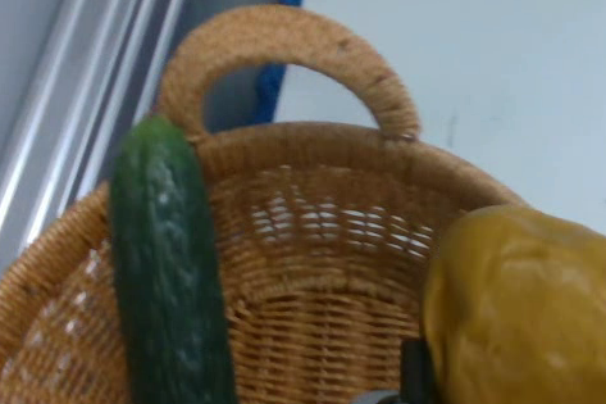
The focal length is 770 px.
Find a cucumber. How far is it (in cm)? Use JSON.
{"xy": [174, 330], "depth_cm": 27.4}
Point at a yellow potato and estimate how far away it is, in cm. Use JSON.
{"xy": [533, 346], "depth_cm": 15.2}
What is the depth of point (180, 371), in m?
0.272
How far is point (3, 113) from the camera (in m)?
0.426
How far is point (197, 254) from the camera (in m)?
0.285
